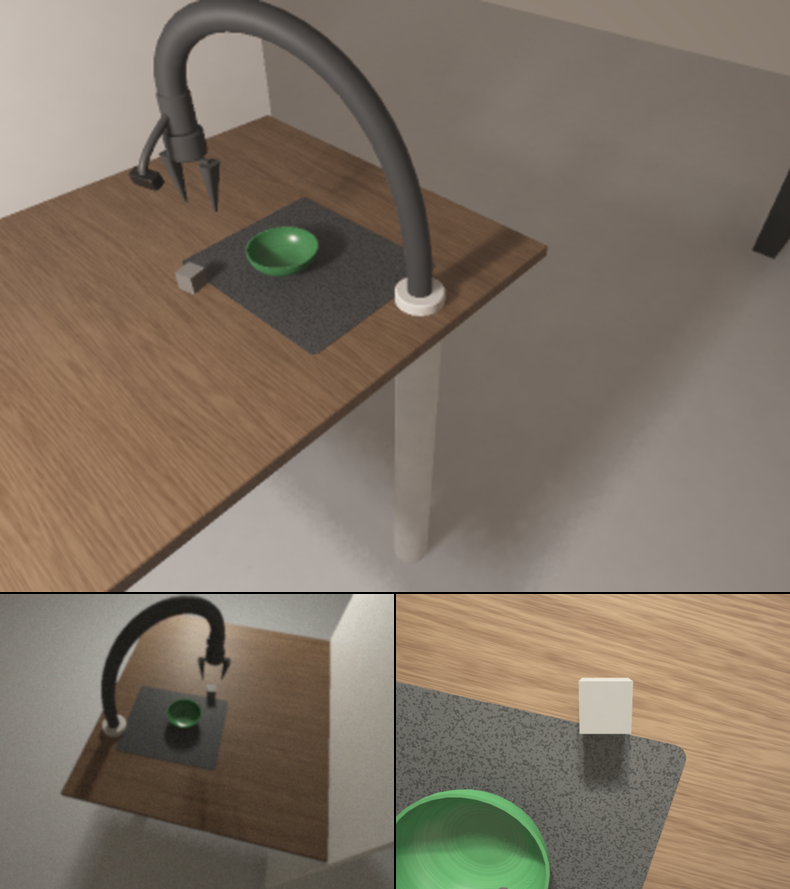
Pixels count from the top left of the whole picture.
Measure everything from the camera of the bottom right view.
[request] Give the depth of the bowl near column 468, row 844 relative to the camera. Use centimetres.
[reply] 26.5 centimetres
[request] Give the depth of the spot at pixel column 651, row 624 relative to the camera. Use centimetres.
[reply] 21.3 centimetres
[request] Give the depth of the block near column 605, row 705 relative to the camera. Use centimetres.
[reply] 19.4 centimetres
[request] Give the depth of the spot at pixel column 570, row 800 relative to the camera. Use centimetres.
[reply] 25.4 centimetres
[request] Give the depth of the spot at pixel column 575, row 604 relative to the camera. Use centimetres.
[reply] 21.0 centimetres
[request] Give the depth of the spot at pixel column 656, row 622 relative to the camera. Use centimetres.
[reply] 21.3 centimetres
